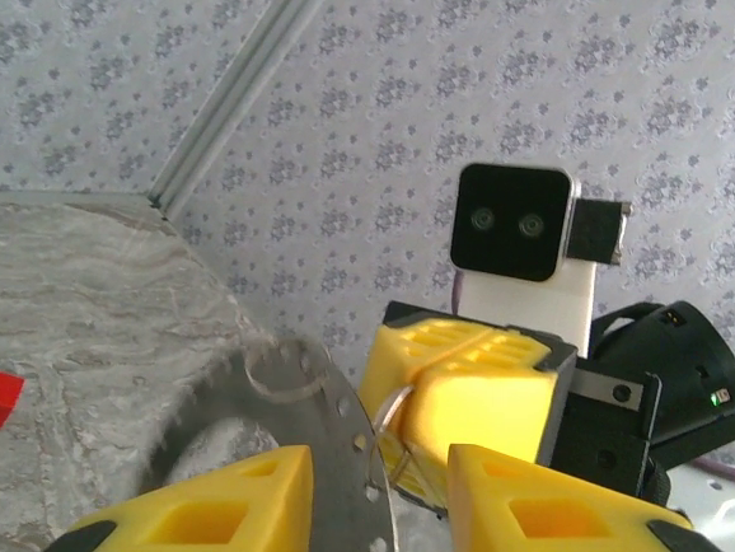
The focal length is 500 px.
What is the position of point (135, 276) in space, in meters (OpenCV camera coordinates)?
(-0.286, 0.001, 0.615)

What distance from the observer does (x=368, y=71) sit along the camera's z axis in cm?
70.7

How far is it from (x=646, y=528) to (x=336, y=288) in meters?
0.707

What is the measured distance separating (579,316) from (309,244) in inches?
23.89

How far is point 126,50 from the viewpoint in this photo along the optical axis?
1.931ft

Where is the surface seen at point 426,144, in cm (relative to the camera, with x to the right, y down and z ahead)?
(8.2, -18.1, 69.1)

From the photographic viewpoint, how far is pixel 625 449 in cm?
16.0

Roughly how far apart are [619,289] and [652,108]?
0.222 m

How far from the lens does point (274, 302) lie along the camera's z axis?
2.627 ft

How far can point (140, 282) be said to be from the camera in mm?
610

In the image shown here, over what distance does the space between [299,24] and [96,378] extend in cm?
54.8

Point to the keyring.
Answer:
[384, 420]

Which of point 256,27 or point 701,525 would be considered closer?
point 701,525

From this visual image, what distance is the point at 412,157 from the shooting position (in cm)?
70.0

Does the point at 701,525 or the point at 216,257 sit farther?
the point at 216,257

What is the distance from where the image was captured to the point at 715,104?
1.881 feet

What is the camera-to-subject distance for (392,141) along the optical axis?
70.7 cm

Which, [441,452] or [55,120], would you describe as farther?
[55,120]
